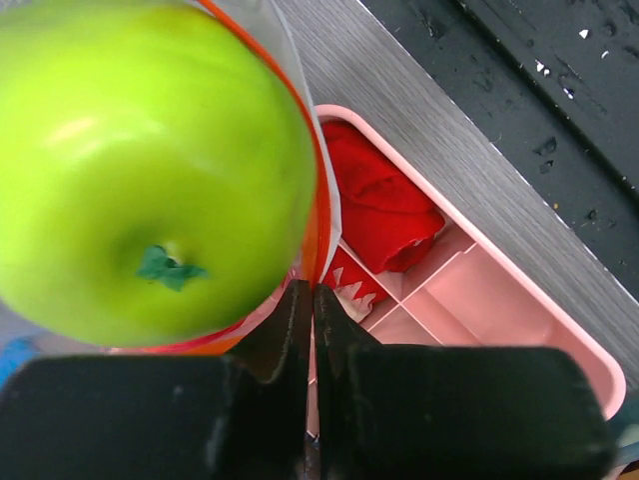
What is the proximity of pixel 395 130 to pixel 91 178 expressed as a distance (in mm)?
239

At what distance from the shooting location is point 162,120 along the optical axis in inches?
2.91

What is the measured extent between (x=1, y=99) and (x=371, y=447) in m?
0.081

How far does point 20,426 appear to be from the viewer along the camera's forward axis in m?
0.030

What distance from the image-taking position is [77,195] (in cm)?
7.2

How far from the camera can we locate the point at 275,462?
0.205 ft

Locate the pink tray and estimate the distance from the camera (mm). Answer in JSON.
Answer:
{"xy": [519, 311], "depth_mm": 283}

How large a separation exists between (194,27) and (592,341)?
0.228 m

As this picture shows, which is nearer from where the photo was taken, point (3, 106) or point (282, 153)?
point (3, 106)

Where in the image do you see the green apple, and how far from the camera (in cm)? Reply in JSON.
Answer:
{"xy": [151, 170], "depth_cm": 7.5}

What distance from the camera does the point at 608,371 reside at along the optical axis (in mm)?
203

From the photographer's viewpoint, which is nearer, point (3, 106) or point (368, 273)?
point (3, 106)

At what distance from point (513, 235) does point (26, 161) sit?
0.928ft

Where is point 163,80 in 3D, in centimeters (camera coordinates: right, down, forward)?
(-3.0, -3.1, 7.5)

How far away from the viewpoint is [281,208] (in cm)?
9.3

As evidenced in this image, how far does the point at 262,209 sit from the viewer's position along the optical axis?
0.289ft

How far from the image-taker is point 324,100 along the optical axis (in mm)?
287

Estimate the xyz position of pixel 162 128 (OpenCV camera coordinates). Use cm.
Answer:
(-3.0, -2.2, 7.4)

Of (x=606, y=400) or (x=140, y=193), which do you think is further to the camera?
(x=606, y=400)
